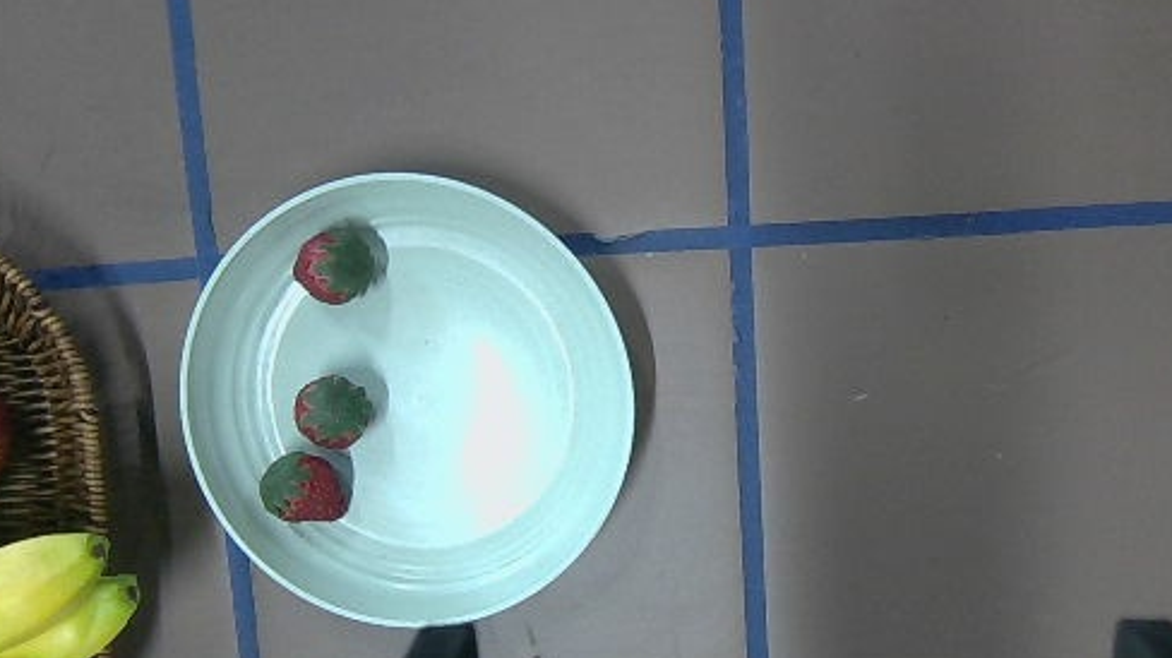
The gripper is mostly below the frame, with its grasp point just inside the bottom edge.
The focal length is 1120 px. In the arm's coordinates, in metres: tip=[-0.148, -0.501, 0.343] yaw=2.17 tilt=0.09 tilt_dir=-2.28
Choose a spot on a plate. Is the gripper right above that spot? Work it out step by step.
Plate: at (541, 431)
Going straight down, the gripper lands at: (777, 378)
Gap right in the picture ≈ -0.105 m
Gap up in the picture ≈ -0.021 m
Picture right, in the arm's axes = (cos(yaw), sin(yaw)) = (cos(2.17), sin(2.17)) = (-0.564, 0.826)
Picture up, in the arm's axes = (-sin(yaw), cos(yaw)) = (-0.826, -0.564)
Move = gap right × picture right + gap up × picture up = -0.105 × (-0.564, 0.826) + (-0.021) × (-0.826, -0.564) = (0.077, -0.075) m
Target = tip + move = (-0.148, -0.501) + (0.077, -0.075) = (-0.071, -0.576) m
Length of the move = √(0.077² + (-0.075)²) = 0.107 m
Lined up (within 0.02 m)? 0.107 ≥ 0.02, so no
